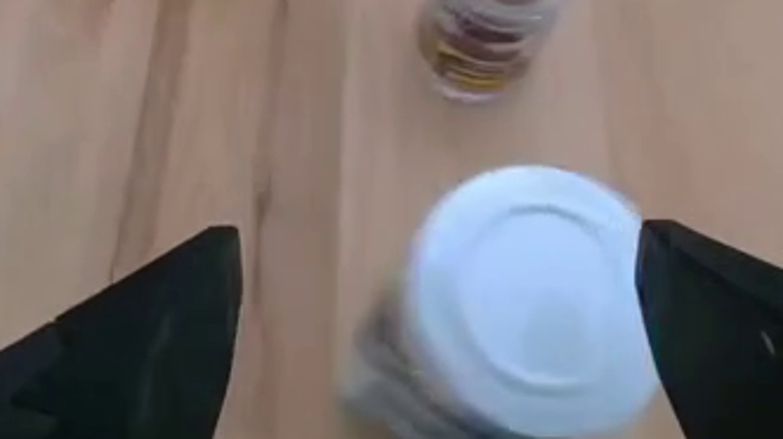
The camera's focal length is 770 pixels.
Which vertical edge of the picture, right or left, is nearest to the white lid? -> right
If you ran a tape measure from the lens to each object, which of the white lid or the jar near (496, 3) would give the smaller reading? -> the white lid
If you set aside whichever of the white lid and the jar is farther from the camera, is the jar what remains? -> no
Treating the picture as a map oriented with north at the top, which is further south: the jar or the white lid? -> the white lid
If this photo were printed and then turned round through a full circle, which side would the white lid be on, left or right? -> right
